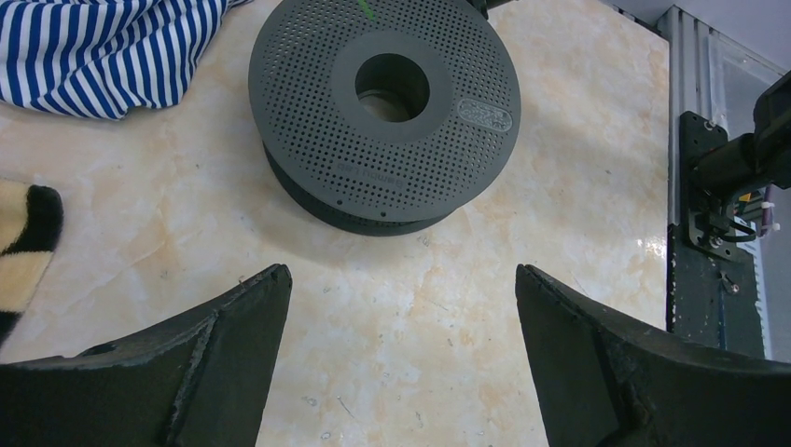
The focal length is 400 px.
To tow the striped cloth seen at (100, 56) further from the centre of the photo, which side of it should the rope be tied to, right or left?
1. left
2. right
1.
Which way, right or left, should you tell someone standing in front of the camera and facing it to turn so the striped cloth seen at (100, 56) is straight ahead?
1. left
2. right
2.
